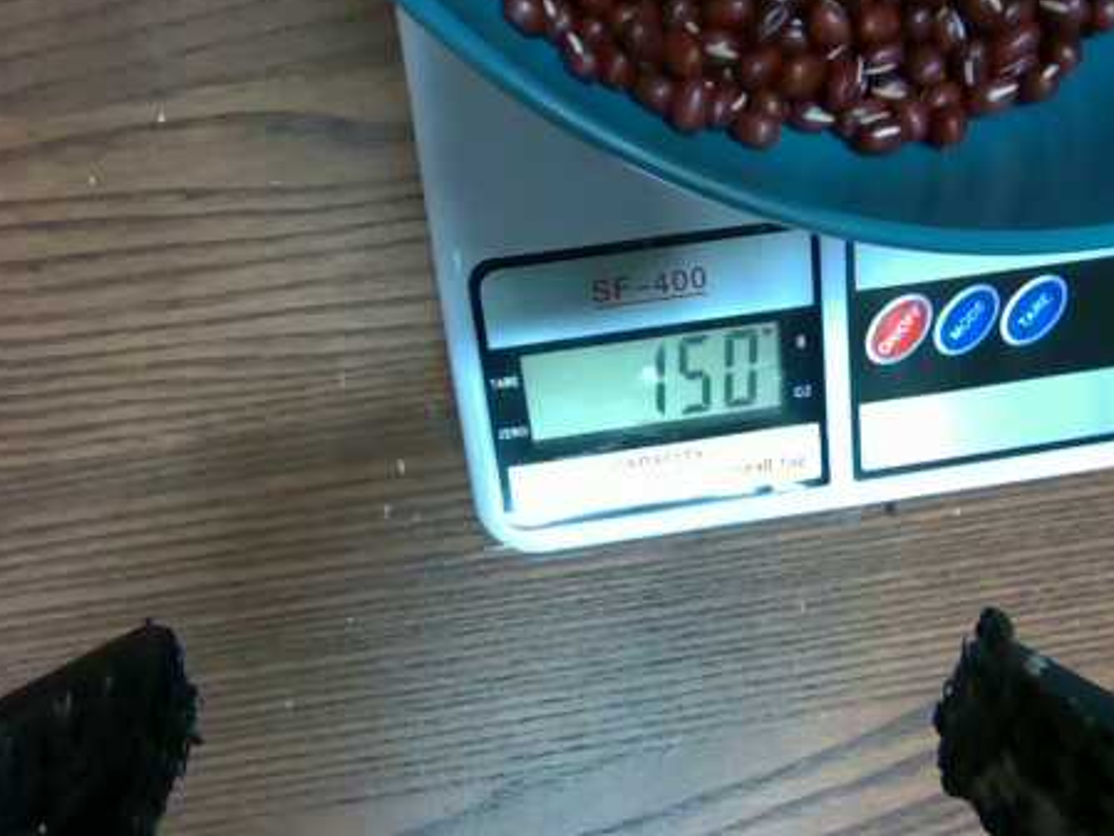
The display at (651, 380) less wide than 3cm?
Yes.

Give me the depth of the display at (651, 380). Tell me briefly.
Maybe 16.2cm.

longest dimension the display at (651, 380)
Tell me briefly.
Estimated 5.2cm.

